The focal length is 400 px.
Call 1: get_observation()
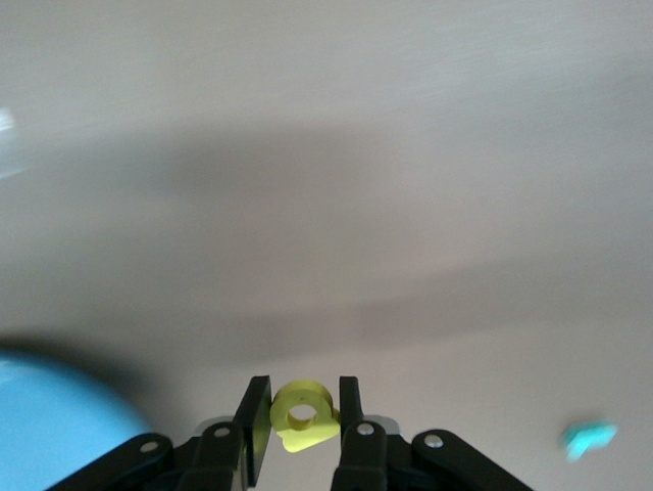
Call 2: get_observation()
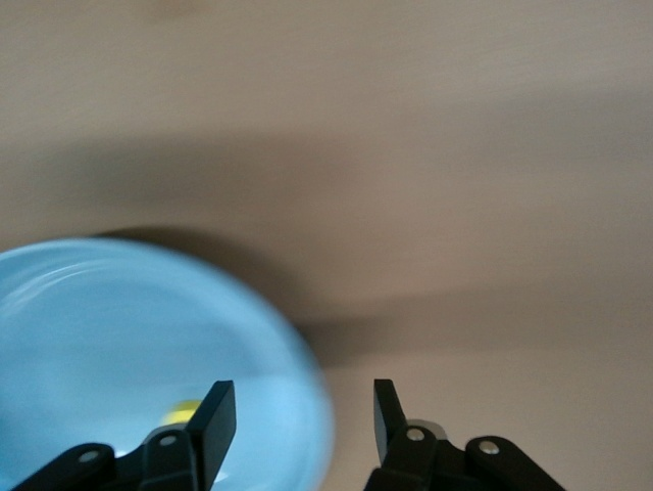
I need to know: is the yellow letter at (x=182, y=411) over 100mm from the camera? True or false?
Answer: true
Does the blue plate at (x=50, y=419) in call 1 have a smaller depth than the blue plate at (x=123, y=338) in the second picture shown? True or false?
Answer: false
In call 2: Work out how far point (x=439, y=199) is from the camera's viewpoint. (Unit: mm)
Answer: 182mm
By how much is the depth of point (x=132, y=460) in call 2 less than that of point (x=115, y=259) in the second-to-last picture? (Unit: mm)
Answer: 102mm
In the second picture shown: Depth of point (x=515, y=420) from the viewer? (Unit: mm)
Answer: 224mm
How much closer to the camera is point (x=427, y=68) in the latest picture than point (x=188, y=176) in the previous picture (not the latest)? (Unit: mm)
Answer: 36mm
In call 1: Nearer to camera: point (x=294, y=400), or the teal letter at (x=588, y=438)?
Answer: point (x=294, y=400)
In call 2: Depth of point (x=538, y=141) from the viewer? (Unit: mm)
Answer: 174mm
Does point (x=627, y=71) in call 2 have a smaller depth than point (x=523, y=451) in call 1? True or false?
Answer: true
